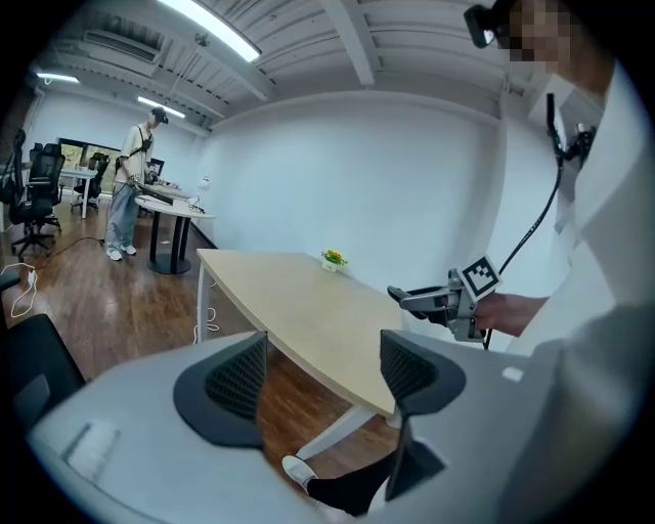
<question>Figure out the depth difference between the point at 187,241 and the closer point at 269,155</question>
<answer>approximately 0.5 m</answer>
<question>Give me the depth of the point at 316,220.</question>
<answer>approximately 1.5 m</answer>
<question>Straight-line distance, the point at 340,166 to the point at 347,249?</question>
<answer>approximately 0.8 m</answer>
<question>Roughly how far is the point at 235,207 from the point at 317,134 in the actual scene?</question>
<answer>approximately 1.6 m</answer>
